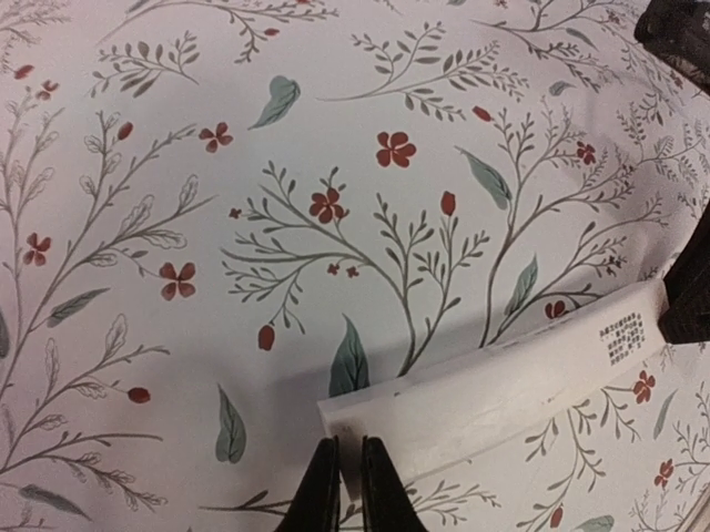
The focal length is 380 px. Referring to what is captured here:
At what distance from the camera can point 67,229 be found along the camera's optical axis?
0.113m

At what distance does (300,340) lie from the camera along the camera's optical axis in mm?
122

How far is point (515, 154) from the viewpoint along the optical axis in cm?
15.2

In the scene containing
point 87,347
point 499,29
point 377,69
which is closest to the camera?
point 87,347

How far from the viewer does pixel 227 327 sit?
0.119 metres

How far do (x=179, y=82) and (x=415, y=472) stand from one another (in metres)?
0.164

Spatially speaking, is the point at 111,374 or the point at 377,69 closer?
the point at 111,374

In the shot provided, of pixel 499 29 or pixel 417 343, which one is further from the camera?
pixel 499 29

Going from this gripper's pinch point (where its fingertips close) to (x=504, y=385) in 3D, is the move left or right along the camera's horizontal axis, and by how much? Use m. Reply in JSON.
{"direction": "right", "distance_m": 0.046}

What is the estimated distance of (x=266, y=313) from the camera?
0.122 metres

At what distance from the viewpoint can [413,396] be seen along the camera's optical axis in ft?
0.326

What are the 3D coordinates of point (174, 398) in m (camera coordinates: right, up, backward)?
(-0.059, -0.046, -0.111)

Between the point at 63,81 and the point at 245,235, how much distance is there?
0.118m

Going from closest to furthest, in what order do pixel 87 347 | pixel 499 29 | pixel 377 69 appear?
pixel 87 347 < pixel 377 69 < pixel 499 29

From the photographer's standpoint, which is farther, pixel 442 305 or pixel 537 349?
pixel 442 305

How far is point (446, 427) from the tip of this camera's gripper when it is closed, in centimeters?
2.8

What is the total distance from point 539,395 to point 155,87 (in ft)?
0.598

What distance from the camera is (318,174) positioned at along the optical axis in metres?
0.134

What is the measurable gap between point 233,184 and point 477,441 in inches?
4.60

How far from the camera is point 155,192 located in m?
0.122

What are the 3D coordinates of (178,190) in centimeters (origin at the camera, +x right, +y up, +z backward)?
(-6.2, 2.5, -12.4)

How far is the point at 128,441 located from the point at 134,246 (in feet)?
0.225

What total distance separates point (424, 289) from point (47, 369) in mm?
143

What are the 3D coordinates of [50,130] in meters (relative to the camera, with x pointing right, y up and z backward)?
(-0.127, 0.055, -0.118)

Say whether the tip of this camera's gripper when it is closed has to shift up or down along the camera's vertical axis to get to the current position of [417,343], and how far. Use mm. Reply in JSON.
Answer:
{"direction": "up", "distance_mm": 24}

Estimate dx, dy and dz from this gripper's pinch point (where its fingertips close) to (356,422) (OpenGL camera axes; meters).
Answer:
(0.001, 0.009, -0.002)

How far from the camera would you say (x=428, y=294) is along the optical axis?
0.435 ft
